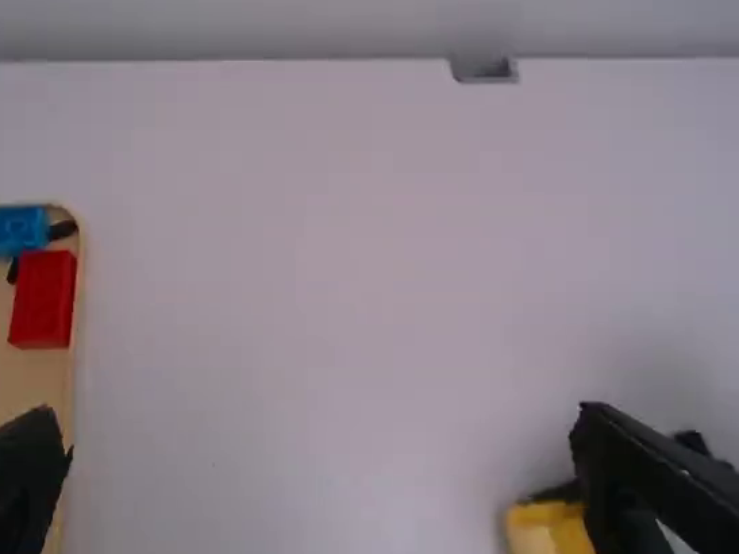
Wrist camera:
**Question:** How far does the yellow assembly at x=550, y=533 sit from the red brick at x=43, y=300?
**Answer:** approximately 348 millimetres

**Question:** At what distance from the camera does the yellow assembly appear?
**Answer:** approximately 303 millimetres

